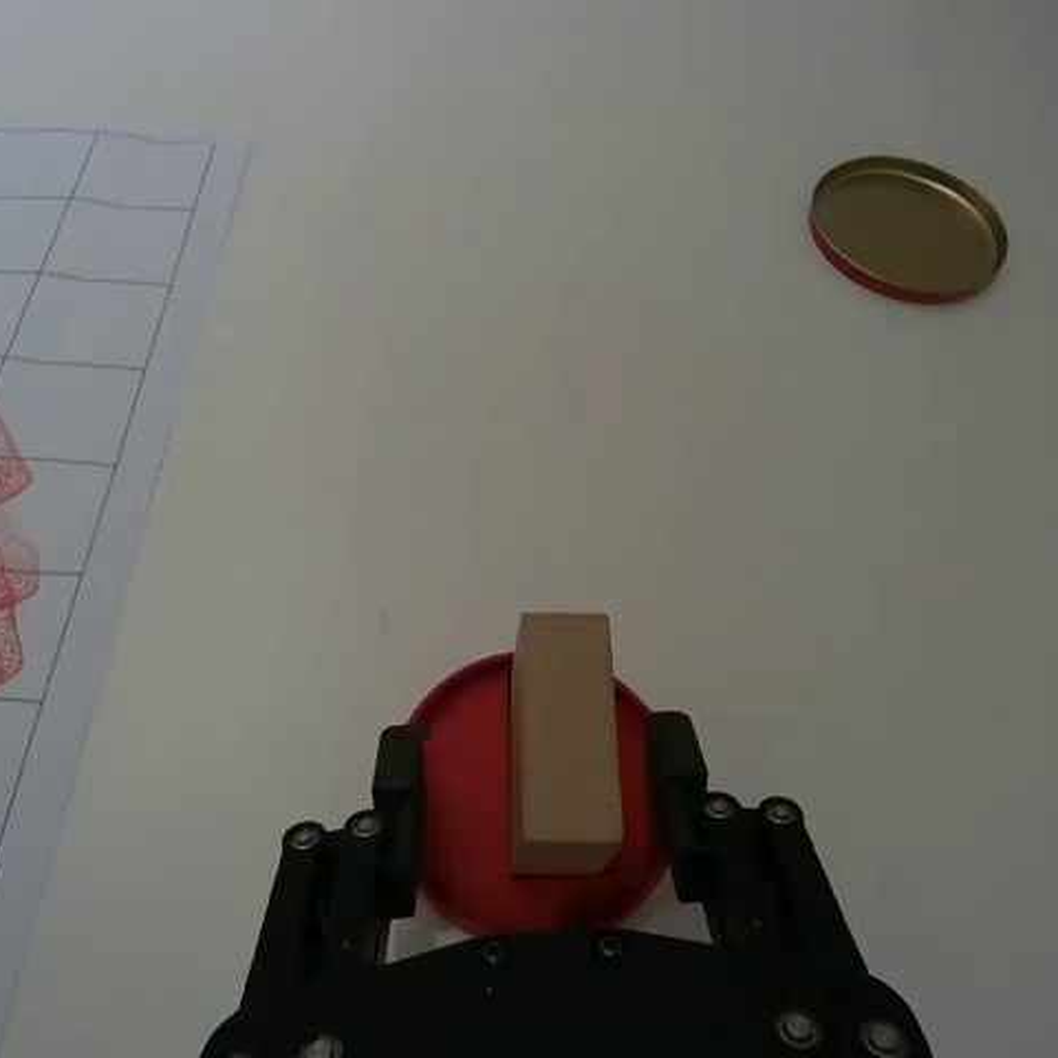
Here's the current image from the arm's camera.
how long is the small tan wooden block stamp
(Unit: mm)
50
Is the small tan wooden block stamp's width bigger than 45 mm? Return a boolean.
False
Need depth of the small tan wooden block stamp from the camera. (Unit: mm)
164
Please determine how far apart the flat red disc at column 450, row 816 and the small tan wooden block stamp at column 565, row 741 are. (Unit: mm)
34
